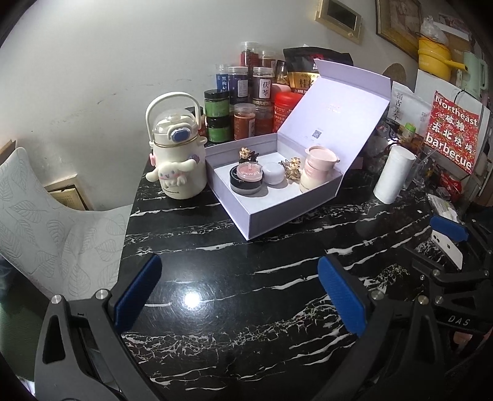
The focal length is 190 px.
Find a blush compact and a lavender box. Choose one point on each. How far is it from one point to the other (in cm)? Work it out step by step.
Blush compact: at (245, 176), depth ≈ 35.4 cm
Lavender box: at (338, 114), depth ≈ 36.8 cm
Gap across the image ≈ 26.4 cm
Depth gap = 36.8 − 35.4 = 1.4 cm
Distance = √(gap across the image² + depth gap²) = √(26.4² + 1.4²) = 26.4 cm
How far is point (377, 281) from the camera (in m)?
0.22
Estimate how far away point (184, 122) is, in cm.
28.1
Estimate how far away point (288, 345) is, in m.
0.17
